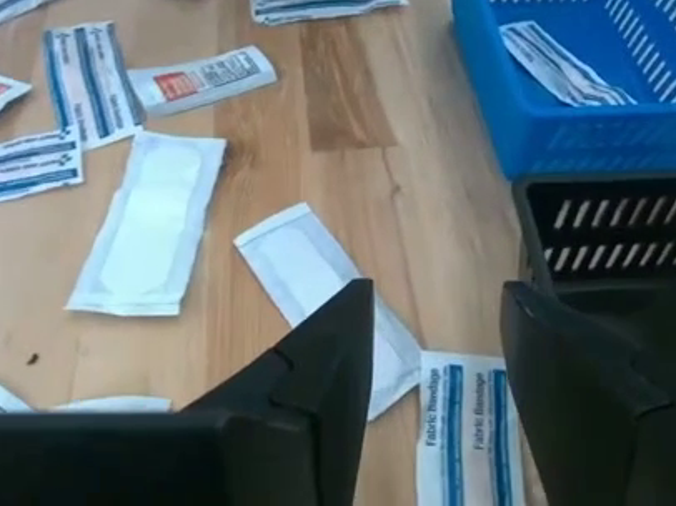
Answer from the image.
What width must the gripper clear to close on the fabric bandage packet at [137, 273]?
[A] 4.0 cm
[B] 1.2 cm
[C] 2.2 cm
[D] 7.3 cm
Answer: [A]
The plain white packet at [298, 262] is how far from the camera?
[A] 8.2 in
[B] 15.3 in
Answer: [A]
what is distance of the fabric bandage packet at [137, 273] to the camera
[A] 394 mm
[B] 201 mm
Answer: [B]
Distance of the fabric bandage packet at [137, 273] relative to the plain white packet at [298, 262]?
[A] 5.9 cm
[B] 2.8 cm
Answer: [A]
